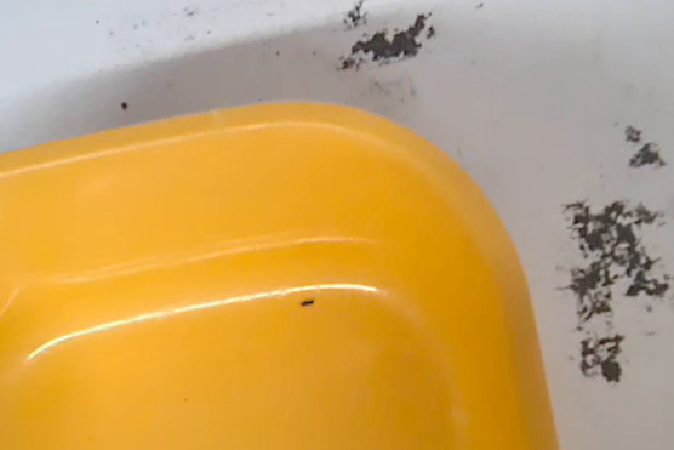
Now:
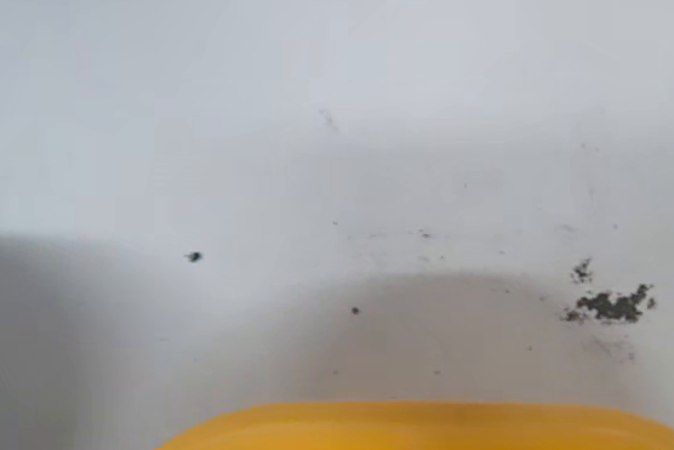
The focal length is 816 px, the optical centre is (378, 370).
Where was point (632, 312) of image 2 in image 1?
[410, 46]
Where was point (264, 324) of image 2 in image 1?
[36, 139]
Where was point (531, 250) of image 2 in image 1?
[301, 4]
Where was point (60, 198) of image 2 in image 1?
out of view
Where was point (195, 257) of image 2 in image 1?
out of view
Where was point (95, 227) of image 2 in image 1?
out of view
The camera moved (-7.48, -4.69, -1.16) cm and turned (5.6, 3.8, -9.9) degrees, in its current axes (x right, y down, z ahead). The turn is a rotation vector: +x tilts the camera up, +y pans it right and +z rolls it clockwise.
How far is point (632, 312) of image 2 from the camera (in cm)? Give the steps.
Match in image 1: (410, 46)
Lens distortion: small, but non-square pixels can throw off triangulation
Depth ≈ 26.2 cm
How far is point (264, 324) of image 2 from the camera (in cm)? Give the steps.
Match in image 1: (36, 139)
Lens distortion: small, but non-square pixels can throw off triangulation
Depth ≈ 26.1 cm
